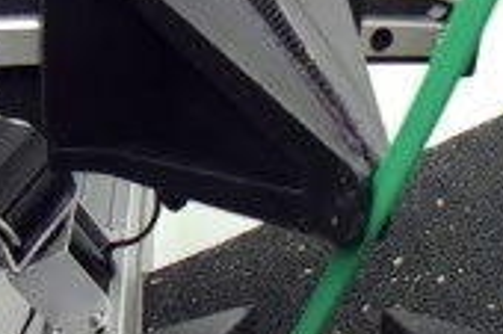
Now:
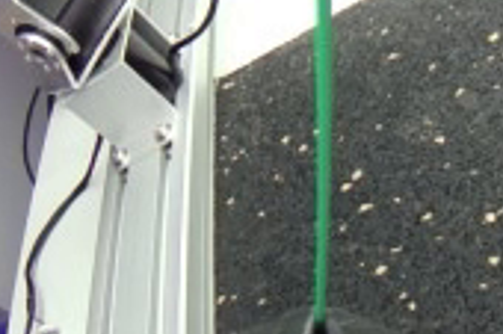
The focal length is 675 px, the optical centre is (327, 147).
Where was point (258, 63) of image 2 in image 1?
[185, 263]
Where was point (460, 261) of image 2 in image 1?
out of view
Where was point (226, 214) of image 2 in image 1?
out of view
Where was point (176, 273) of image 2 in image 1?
out of view
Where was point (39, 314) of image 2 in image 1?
out of view
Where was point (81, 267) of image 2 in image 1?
out of view
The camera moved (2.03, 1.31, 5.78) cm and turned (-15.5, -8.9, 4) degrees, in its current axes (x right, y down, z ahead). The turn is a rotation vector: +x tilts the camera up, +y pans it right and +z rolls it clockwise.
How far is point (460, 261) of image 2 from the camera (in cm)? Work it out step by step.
In image 1: out of view, so can't triangulate
Estimated depth ≈ 29.2 cm
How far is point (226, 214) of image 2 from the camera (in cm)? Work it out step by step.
In image 1: out of view, so can't triangulate
Estimated depth ≈ 39.7 cm
